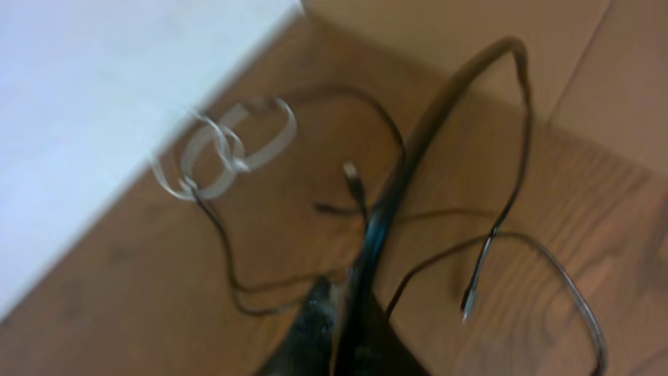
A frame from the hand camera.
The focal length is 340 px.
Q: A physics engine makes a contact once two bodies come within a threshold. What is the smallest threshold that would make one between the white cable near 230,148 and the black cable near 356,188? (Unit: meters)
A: 0.09
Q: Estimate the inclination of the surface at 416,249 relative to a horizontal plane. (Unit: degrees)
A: 0
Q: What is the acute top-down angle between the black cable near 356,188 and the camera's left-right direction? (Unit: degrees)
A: 73
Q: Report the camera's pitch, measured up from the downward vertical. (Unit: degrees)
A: 28
